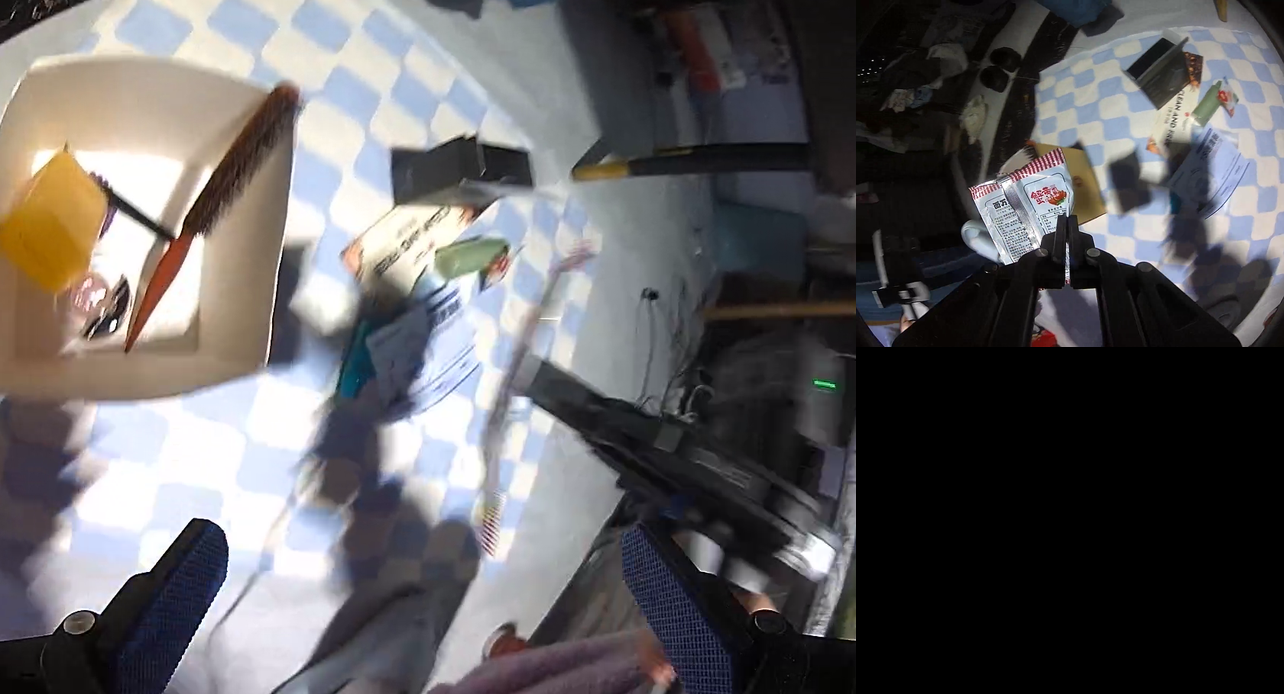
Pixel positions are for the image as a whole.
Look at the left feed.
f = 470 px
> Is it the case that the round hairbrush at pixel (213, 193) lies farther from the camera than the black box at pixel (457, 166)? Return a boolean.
False
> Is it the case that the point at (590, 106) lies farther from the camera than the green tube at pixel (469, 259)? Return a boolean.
True
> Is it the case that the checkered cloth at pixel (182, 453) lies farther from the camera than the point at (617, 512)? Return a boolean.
False
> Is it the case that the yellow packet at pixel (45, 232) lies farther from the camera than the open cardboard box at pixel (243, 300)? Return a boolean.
False
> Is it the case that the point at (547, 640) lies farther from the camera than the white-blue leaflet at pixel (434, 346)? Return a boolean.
True
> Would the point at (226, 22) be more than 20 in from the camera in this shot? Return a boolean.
False
